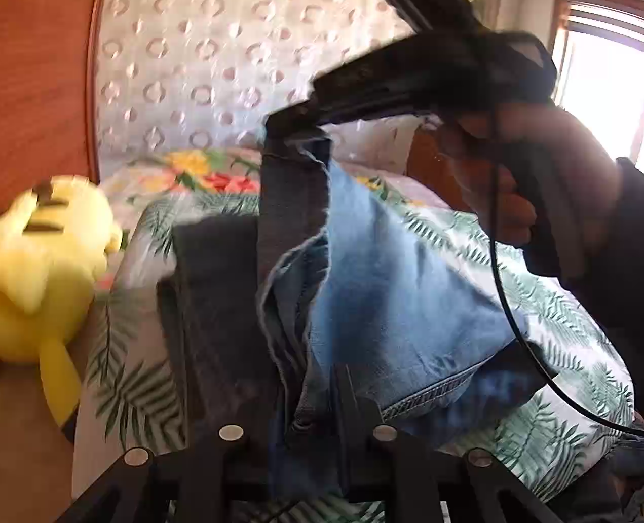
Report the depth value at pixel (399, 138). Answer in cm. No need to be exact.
Roughly 213 cm from the viewpoint.

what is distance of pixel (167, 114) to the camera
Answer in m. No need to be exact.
Its depth is about 1.64 m.

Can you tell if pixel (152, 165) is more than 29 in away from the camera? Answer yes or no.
Yes

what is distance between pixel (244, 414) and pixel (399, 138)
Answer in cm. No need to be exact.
Close to 233 cm.

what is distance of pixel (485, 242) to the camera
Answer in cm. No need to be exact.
The depth is 48 cm.

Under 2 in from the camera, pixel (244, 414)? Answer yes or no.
No

